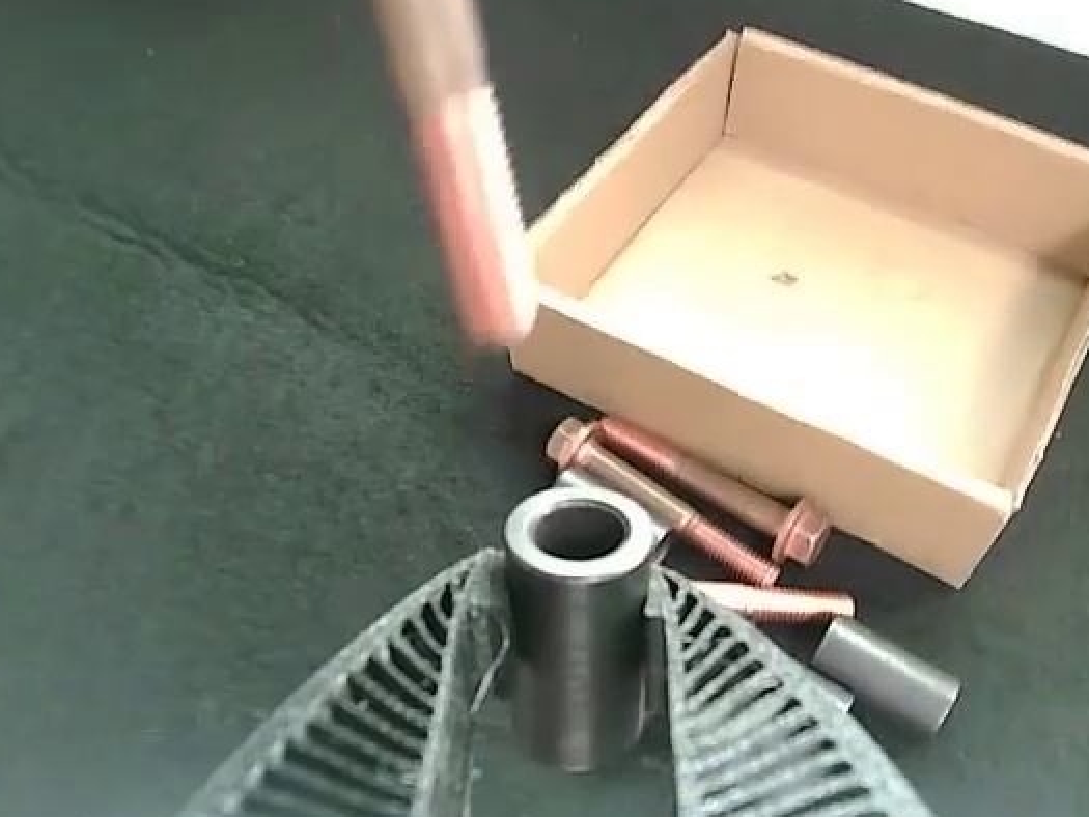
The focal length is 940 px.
the sleeve physical width: 1.6 centimetres
the sleeve camera distance: 22.6 centimetres
